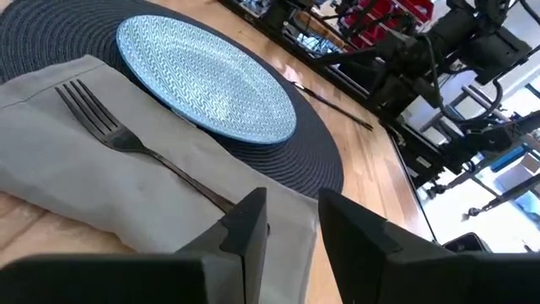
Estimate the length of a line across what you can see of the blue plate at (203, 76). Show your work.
Real size: about 20.6 cm
Edges: (117, 32), (294, 127)
Apparent size = sqrt((294 - 117)^2 + (127 - 32)^2) = 201 px
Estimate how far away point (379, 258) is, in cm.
6.1
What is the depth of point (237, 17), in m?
0.596
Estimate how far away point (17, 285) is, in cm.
3.4
